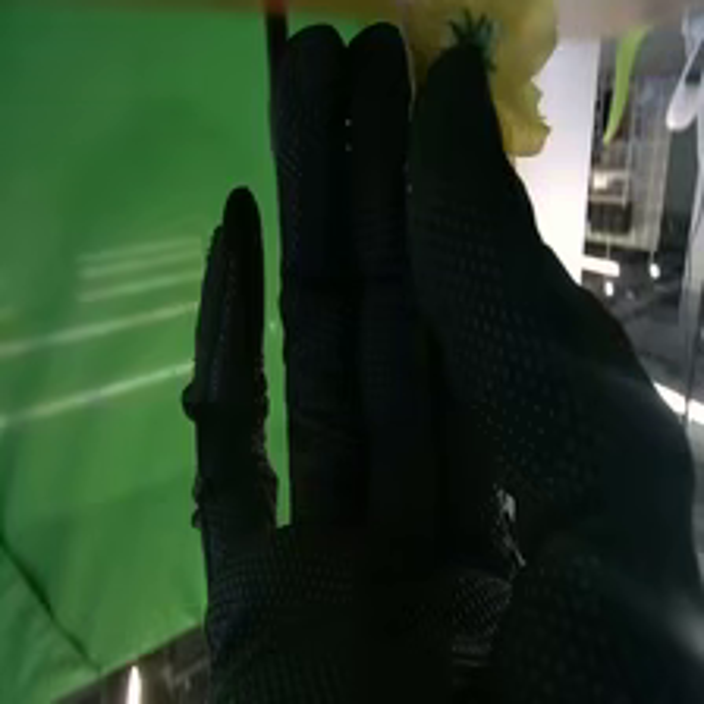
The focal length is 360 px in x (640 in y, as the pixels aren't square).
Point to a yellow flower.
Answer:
(529, 102)

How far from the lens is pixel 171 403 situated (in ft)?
3.804

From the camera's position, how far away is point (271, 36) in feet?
1.138
